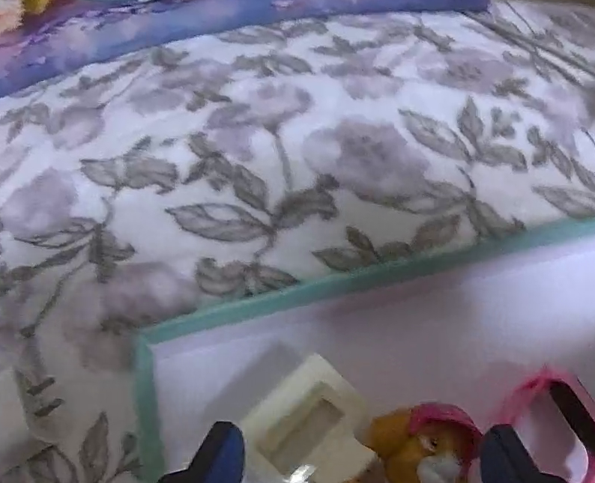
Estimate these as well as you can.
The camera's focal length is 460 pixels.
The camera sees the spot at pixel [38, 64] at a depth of fourteen inches.
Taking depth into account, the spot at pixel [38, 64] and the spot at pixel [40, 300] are ten inches apart.
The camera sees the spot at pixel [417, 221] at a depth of ten inches.
